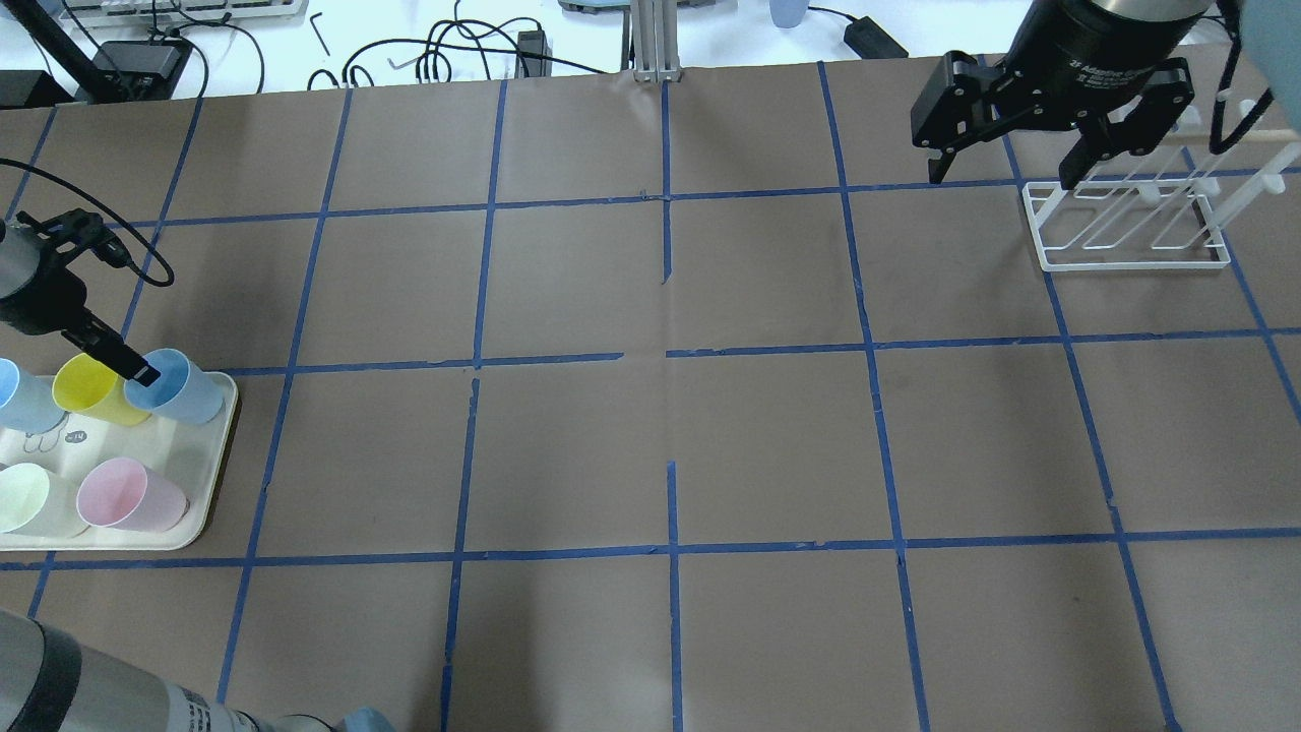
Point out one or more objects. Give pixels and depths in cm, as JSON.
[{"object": "black power adapter", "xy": [863, 37], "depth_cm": 116.8}, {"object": "pale green plastic cup", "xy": [35, 500], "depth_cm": 79.6}, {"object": "blue cup on desk", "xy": [785, 13], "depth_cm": 118.4}]
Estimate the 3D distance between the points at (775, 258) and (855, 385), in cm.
20.1
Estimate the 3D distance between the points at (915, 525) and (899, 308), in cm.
27.4
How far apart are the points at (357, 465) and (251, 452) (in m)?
0.140
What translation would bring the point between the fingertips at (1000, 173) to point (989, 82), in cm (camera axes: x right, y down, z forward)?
-4.8, -3.1, -8.5
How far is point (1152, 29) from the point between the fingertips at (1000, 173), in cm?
16.3
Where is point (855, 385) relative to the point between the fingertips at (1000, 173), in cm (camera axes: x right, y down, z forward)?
-0.6, 16.3, 34.7
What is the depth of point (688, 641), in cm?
74.2
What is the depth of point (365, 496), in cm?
83.0
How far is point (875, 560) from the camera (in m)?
0.769
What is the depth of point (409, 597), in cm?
77.7
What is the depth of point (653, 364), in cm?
87.8
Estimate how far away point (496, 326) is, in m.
0.913
